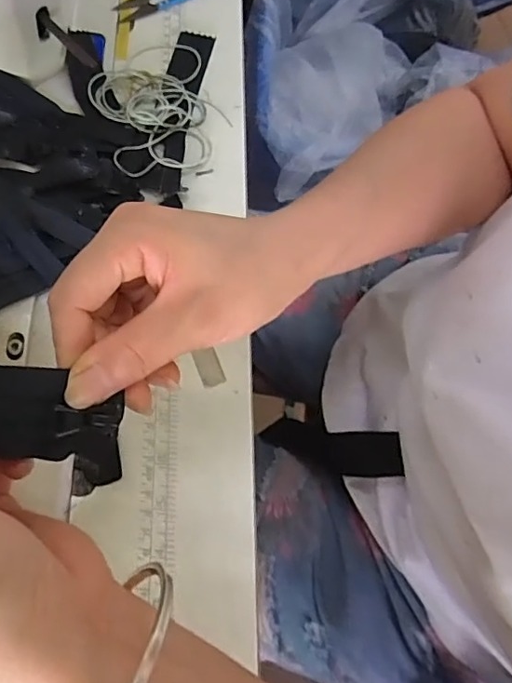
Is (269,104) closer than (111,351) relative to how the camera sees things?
No

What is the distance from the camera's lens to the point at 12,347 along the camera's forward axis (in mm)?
350

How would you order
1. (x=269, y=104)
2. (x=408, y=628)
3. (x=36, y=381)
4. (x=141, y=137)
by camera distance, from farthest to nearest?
1. (x=269, y=104)
2. (x=408, y=628)
3. (x=141, y=137)
4. (x=36, y=381)

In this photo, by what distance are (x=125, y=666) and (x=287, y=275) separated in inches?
5.74

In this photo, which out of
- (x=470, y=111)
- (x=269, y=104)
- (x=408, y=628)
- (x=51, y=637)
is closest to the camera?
(x=51, y=637)

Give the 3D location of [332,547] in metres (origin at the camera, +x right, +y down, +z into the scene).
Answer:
(0.049, 0.154, 0.527)

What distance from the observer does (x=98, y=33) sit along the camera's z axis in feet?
1.351

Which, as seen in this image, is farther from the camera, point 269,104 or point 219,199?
point 269,104

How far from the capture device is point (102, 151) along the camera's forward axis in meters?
0.380

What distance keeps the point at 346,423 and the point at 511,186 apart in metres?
0.236

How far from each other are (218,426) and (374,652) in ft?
0.798

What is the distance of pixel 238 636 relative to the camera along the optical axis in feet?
1.185

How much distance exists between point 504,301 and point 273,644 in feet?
1.230

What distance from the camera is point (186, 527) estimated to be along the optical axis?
0.370 m

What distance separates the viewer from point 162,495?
37.1 cm

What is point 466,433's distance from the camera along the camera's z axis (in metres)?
0.310

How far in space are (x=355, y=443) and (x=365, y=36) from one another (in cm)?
50.2

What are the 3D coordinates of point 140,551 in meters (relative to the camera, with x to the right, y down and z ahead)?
(-0.079, 0.120, 0.366)

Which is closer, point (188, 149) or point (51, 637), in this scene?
point (51, 637)

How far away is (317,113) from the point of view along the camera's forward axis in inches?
23.75

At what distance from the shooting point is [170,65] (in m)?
0.416

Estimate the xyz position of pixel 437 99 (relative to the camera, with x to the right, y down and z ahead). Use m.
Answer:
(0.119, -0.168, 0.362)

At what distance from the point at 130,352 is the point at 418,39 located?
80.9cm
